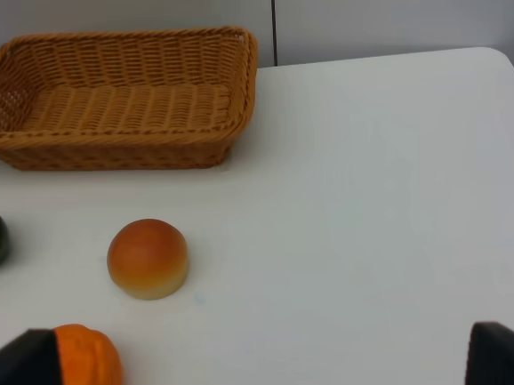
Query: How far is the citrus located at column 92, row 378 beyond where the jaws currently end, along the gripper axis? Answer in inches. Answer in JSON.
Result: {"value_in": 7.1}
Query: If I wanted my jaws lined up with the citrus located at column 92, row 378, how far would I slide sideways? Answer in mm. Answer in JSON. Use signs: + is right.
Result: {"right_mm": -97}
